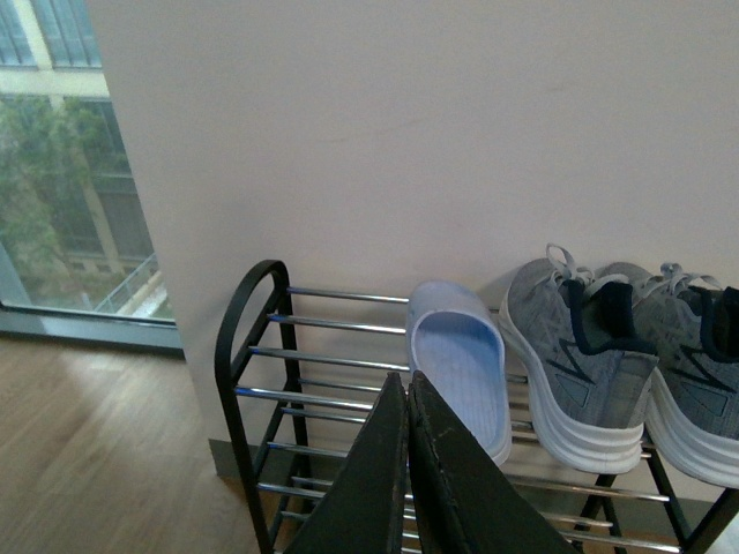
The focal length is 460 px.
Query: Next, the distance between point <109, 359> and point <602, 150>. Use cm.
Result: 128.9
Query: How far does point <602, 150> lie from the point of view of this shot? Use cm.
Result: 45.2
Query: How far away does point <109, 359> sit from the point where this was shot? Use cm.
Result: 125.6
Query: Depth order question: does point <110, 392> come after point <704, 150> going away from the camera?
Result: Yes.
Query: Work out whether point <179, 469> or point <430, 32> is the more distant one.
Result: point <179, 469>
